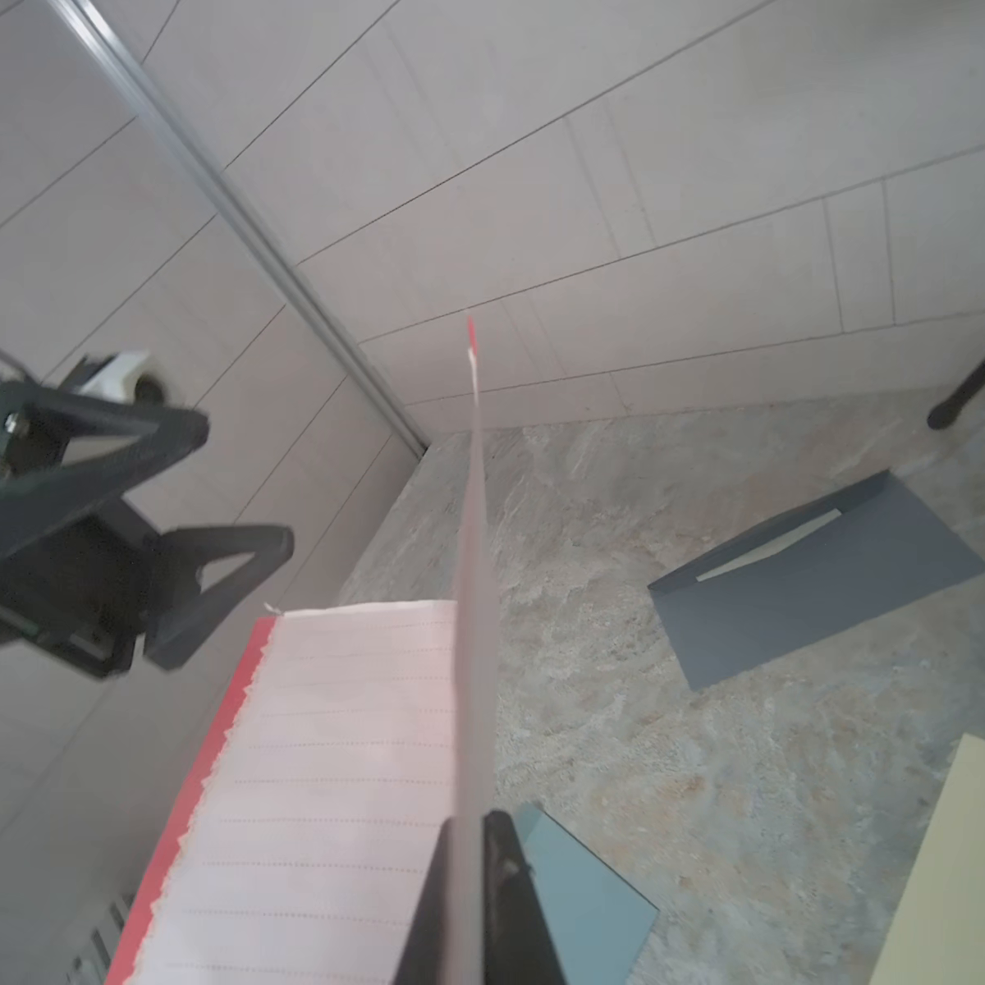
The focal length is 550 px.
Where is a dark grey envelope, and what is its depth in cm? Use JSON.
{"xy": [882, 556], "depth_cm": 43.7}
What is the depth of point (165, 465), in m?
0.197
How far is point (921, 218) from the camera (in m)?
0.413
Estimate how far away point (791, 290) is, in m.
0.497
